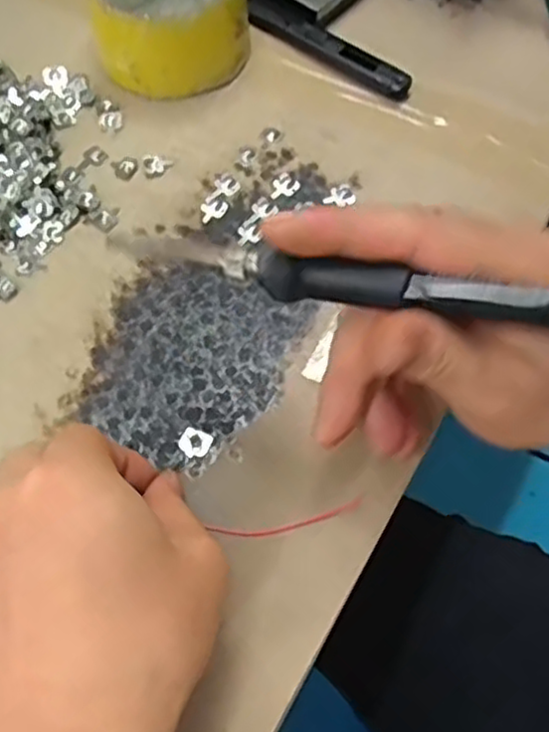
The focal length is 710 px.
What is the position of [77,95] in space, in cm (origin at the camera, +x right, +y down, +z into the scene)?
(-11.1, -15.0, 40.9)

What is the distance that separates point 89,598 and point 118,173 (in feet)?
0.837

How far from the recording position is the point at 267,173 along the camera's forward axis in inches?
15.33

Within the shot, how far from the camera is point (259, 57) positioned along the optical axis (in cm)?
43.1

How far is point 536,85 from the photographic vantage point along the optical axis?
42.4cm

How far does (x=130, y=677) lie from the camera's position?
191 millimetres

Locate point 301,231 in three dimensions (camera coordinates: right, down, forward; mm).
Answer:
(8, -42, 231)

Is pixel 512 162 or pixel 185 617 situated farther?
pixel 512 162

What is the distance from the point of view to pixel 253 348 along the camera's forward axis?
34.0cm

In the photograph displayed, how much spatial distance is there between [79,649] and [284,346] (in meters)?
0.185

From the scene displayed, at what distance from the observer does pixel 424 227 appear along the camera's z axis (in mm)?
234

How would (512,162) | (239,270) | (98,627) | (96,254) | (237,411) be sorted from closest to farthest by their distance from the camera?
1. (98,627)
2. (239,270)
3. (237,411)
4. (96,254)
5. (512,162)

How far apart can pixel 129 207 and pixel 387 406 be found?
17.7 cm

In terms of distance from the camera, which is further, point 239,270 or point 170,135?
point 170,135

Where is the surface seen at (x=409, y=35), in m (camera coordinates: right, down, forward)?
(0.077, -0.190, 0.443)

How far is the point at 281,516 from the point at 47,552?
0.121 meters

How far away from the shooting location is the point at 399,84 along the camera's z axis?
1.354ft

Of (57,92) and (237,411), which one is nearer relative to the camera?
(237,411)

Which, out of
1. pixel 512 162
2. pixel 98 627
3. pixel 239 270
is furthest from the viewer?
pixel 512 162

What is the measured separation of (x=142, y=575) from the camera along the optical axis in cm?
20.6

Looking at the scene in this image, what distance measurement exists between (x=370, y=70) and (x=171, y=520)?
0.286 m

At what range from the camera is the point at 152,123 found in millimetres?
404

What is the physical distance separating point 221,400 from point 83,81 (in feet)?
0.699
